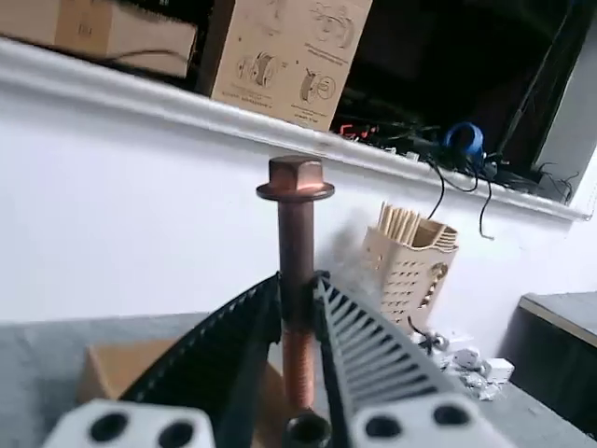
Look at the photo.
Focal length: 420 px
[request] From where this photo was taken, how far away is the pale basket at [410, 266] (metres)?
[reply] 0.666
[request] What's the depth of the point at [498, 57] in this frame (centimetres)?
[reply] 107.4
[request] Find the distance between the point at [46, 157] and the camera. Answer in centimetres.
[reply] 42.9
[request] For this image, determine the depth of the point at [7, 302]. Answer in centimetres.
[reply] 45.0
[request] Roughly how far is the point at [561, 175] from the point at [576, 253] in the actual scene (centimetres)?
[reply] 26.2
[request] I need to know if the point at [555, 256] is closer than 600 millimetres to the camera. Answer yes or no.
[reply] no
